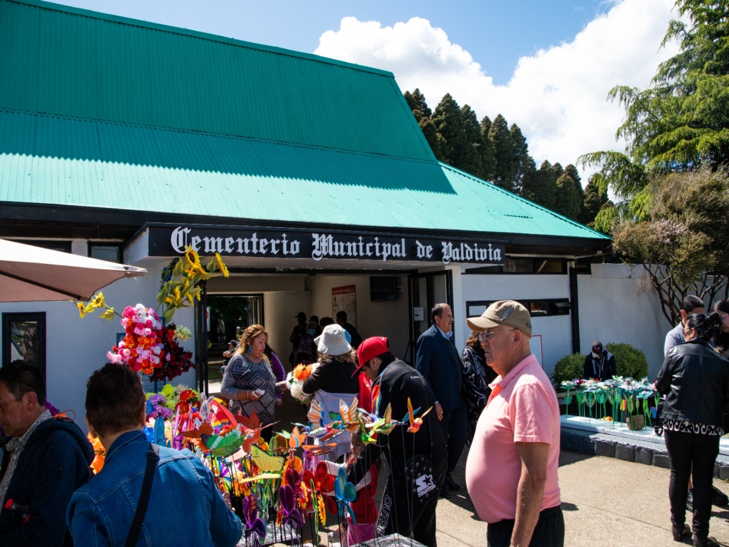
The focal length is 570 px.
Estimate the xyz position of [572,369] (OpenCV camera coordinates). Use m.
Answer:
(3.78, 1.74, 10.43)

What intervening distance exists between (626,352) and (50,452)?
10955mm

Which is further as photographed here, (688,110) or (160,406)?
(688,110)

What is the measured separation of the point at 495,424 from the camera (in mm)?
2469

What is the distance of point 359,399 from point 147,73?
28.3 feet

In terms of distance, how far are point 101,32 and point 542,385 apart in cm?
1115

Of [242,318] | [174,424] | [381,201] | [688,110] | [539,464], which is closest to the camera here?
[539,464]

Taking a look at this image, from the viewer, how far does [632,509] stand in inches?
205

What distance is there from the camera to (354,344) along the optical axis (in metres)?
10.5

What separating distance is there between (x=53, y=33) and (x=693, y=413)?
11.3m

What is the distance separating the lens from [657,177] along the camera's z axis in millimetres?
13312

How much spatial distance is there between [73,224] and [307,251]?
276cm

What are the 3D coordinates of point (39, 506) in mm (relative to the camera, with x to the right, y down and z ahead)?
(-1267, 909, 2238)

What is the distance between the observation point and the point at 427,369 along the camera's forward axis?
5.77m

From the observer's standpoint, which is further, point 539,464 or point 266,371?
point 266,371

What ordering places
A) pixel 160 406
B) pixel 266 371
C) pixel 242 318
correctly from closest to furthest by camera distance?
pixel 160 406 < pixel 266 371 < pixel 242 318

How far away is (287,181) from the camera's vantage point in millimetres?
9430

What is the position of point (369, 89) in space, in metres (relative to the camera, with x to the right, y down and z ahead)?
(0.11, -4.31, 13.41)

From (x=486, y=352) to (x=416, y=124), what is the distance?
446 inches

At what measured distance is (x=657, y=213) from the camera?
38.4 ft

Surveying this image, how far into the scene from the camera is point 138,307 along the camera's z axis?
4816 millimetres

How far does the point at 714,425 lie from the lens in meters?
4.39

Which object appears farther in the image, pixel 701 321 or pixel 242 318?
pixel 242 318
